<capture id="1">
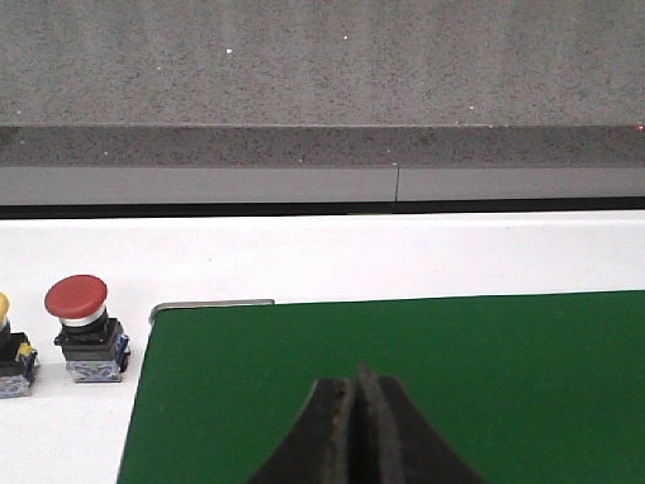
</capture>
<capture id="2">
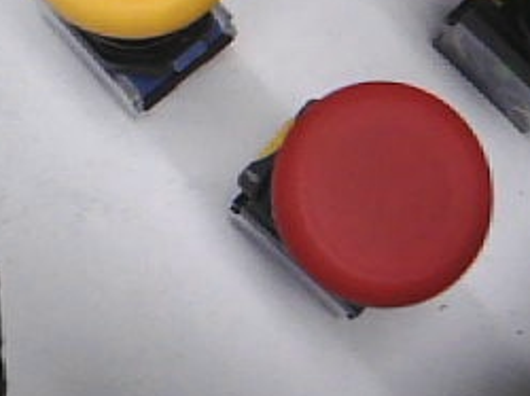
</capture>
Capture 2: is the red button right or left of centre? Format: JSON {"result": "right"}
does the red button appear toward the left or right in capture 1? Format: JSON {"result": "left"}
